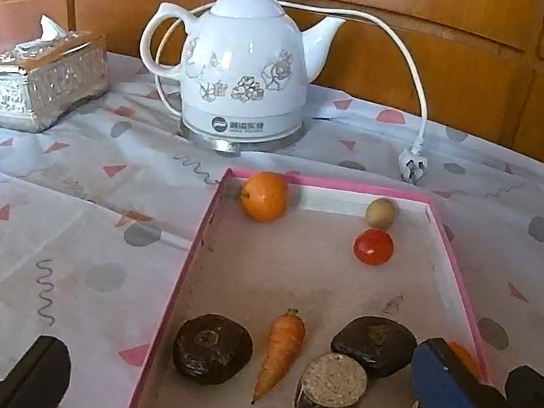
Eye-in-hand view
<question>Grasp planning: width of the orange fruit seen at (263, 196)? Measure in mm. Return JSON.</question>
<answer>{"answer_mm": 39}</answer>
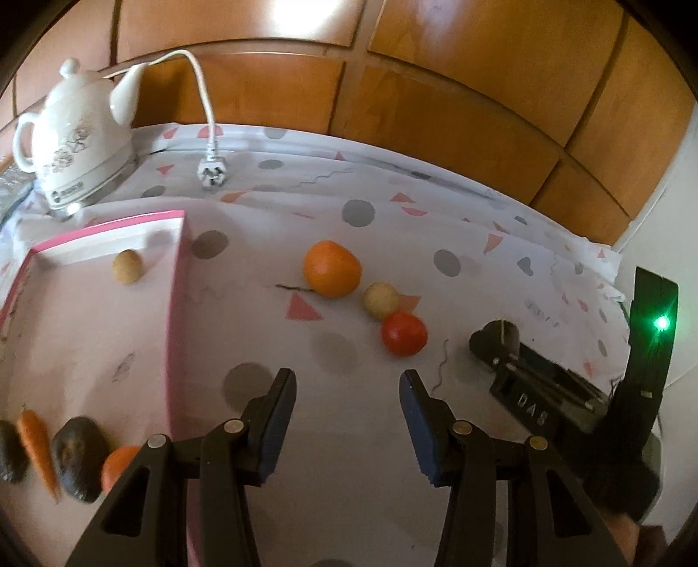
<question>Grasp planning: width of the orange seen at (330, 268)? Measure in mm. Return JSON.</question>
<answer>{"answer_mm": 40}</answer>
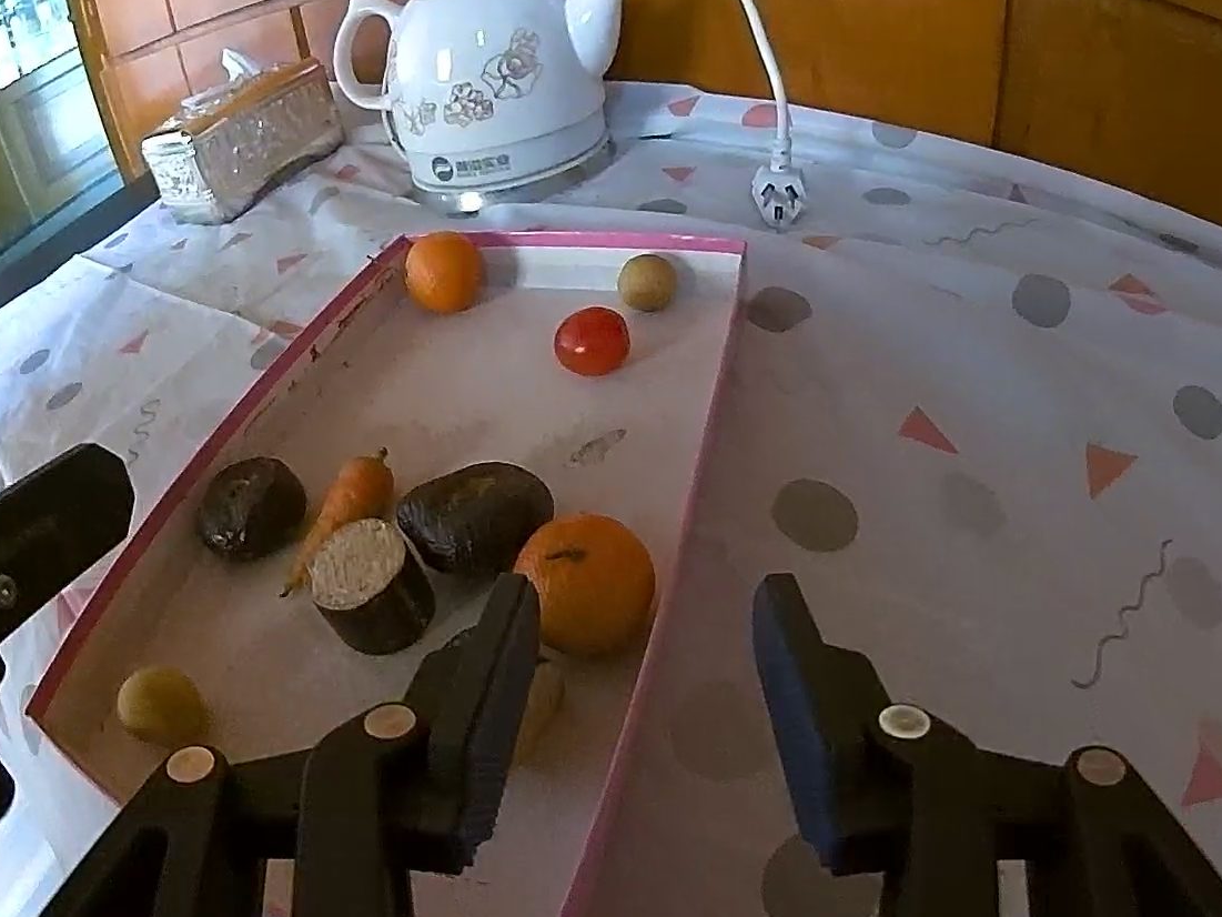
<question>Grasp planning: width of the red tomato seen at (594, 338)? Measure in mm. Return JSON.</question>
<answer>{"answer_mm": 31}</answer>
